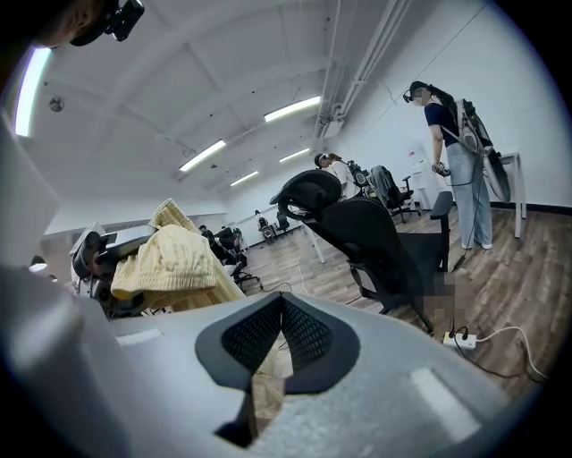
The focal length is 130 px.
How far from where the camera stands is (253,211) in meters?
5.773

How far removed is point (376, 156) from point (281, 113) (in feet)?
8.569

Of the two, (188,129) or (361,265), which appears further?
(188,129)

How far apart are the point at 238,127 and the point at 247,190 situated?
2.802 meters

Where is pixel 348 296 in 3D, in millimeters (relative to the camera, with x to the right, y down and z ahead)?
(635, 690, 1152)

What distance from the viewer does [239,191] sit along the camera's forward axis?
5.684 meters

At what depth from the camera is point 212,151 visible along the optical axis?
98.14 inches

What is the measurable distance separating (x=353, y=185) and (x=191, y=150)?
314.5 centimetres

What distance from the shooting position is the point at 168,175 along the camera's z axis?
335.7 centimetres

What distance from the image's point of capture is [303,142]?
4.892 metres

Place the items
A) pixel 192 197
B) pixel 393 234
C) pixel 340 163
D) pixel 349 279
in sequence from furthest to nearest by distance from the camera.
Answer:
pixel 192 197 → pixel 340 163 → pixel 349 279 → pixel 393 234

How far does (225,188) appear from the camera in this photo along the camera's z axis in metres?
5.792

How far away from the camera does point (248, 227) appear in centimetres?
590.9

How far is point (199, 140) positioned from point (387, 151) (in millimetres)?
4682

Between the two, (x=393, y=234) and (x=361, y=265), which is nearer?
(x=393, y=234)

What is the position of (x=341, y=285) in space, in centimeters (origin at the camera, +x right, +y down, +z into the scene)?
(65.1, 66.4, 134.9)

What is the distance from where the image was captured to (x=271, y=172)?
5.438 m
